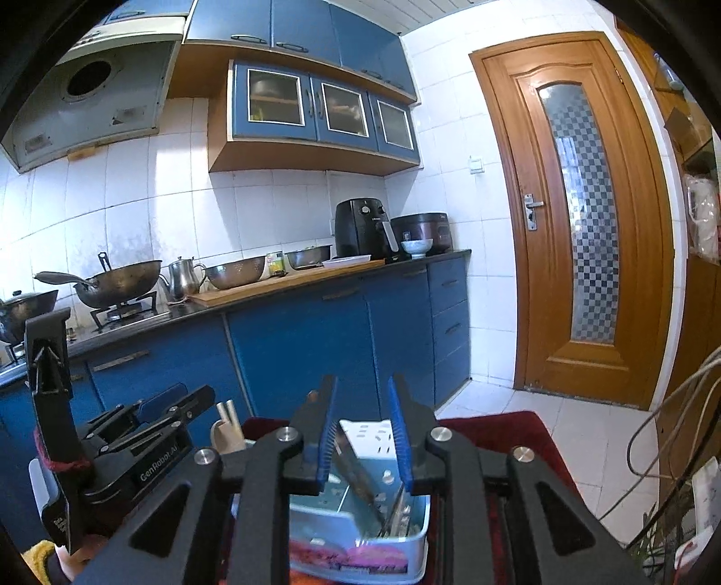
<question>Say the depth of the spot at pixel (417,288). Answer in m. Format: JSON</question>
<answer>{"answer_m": 1.140}</answer>
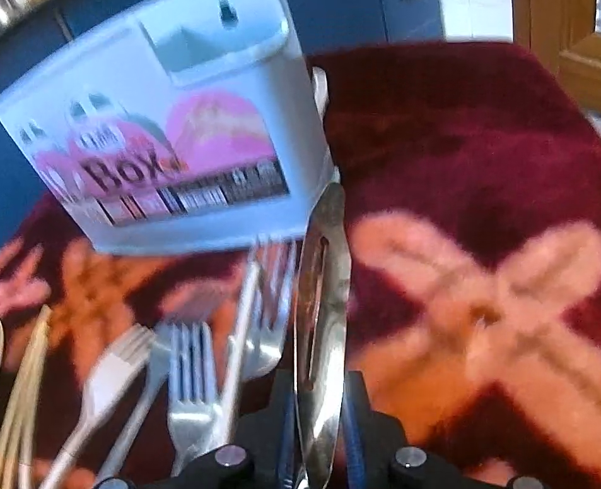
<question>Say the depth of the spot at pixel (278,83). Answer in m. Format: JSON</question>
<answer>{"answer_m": 0.162}</answer>
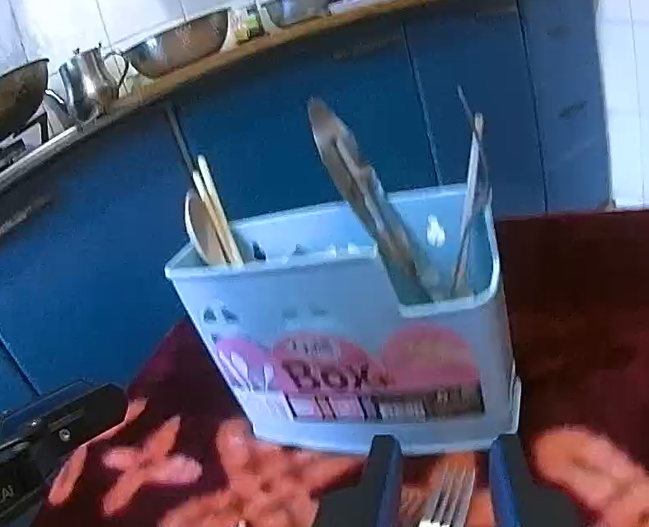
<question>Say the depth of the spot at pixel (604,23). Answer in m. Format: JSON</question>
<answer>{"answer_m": 1.248}</answer>
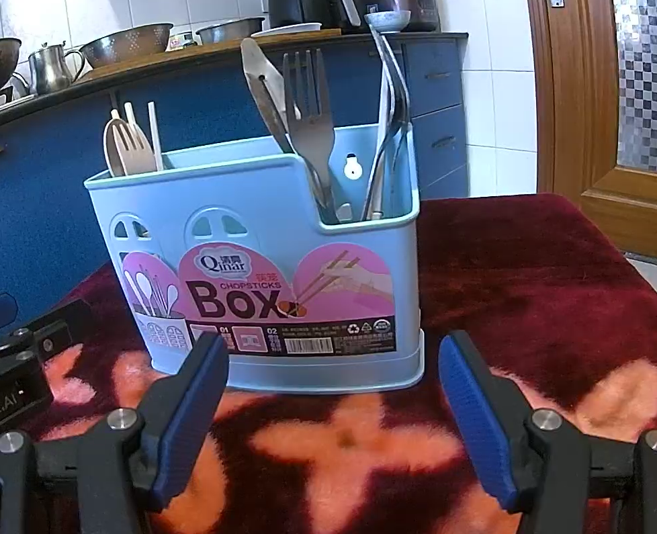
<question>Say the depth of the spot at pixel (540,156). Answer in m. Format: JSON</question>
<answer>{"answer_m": 1.333}</answer>
